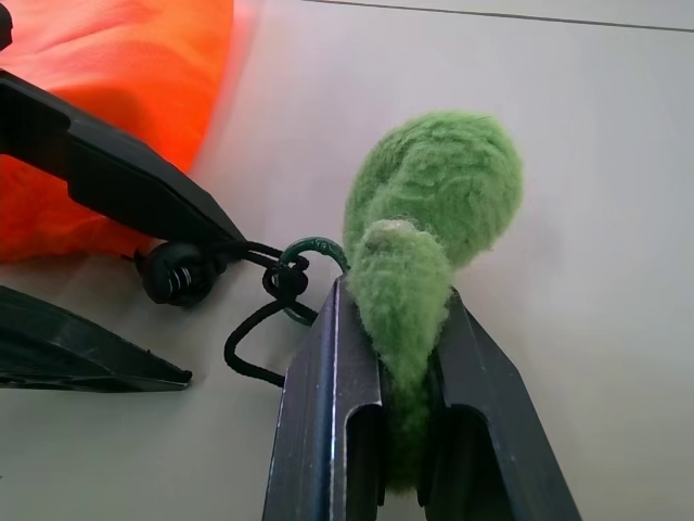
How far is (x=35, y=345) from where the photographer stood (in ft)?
0.28

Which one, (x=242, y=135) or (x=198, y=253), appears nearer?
(x=198, y=253)

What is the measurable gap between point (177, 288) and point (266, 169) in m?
0.06

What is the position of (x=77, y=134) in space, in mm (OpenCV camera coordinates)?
(-66, -31, 106)

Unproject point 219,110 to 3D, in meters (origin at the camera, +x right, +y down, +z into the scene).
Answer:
(-0.052, -0.063, 0.181)

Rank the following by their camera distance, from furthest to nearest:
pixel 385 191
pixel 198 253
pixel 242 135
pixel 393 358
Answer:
pixel 242 135 → pixel 198 253 → pixel 385 191 → pixel 393 358

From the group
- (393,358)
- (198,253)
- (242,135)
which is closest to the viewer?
(393,358)

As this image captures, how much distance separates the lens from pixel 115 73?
0.15 meters

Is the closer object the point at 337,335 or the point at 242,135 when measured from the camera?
the point at 337,335

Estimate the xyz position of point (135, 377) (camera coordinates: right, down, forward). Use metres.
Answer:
(-0.048, 0.027, 0.099)

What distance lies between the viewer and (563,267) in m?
0.11

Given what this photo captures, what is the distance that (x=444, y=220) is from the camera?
0.08 m

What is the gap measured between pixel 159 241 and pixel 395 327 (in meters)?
0.10

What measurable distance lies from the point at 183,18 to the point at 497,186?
17.3 centimetres

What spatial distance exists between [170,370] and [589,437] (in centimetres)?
9.5

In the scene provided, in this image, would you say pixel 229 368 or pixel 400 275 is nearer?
pixel 400 275

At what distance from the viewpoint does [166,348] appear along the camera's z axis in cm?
11.8

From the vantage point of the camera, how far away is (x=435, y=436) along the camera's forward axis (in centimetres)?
5.9

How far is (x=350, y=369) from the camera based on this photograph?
6.0 cm

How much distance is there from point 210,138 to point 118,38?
0.174ft

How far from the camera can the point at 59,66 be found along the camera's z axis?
15.7 cm

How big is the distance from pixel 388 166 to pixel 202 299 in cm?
7.0

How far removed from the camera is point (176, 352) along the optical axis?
11.7 centimetres
